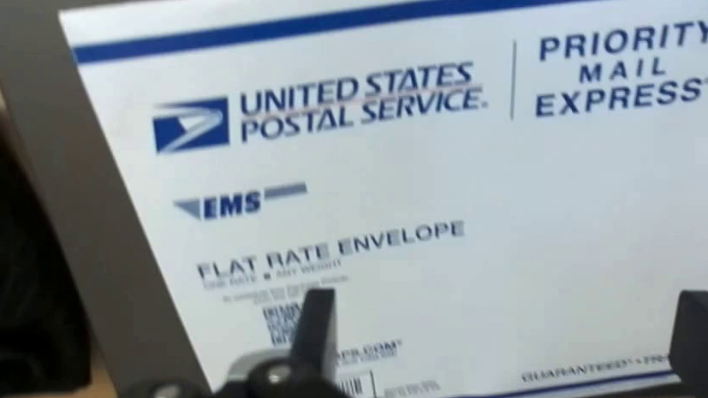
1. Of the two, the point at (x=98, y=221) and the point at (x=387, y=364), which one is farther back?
The point at (x=387, y=364)
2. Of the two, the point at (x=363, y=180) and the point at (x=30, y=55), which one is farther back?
The point at (x=363, y=180)
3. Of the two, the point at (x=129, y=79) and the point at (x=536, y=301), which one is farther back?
The point at (x=536, y=301)
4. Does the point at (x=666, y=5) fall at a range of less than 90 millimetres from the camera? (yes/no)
No
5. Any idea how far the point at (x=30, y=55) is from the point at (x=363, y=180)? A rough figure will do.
116 millimetres
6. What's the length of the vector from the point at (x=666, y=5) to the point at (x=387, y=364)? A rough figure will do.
194 millimetres
